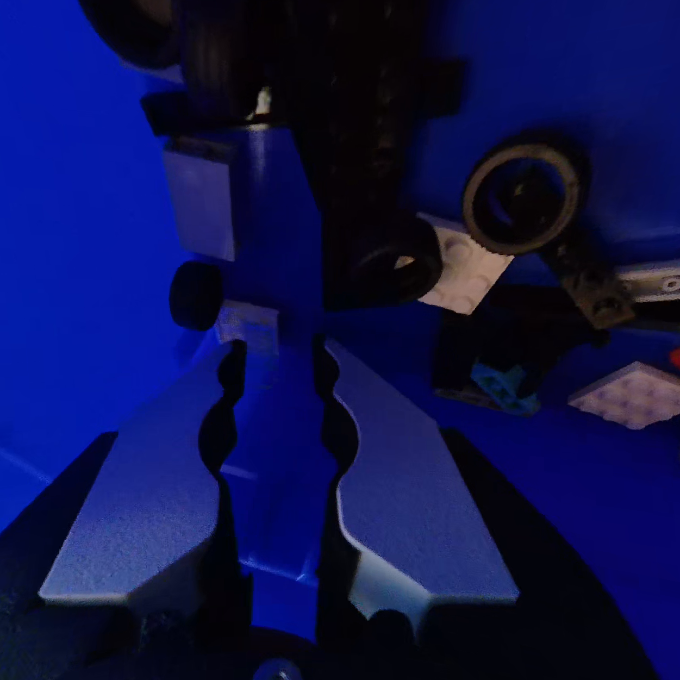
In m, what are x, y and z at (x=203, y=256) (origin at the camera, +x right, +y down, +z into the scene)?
(-0.043, -0.024, 0.134)

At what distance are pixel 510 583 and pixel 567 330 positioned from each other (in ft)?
0.243

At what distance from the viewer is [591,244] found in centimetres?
10.6

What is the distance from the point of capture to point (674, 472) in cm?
15.2

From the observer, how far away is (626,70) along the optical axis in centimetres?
8.2

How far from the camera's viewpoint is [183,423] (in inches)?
3.61

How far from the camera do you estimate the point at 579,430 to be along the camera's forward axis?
15.7cm

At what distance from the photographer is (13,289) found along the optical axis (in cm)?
7.0

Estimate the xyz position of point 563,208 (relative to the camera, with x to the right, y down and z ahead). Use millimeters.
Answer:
(38, -21, 87)

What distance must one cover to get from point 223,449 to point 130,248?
0.199 ft

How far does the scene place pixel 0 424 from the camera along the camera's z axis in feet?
0.251

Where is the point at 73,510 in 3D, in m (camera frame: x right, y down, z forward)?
(-0.047, 0.030, 0.067)

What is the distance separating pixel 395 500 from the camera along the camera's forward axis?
0.255 ft

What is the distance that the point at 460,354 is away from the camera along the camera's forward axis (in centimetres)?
13.7
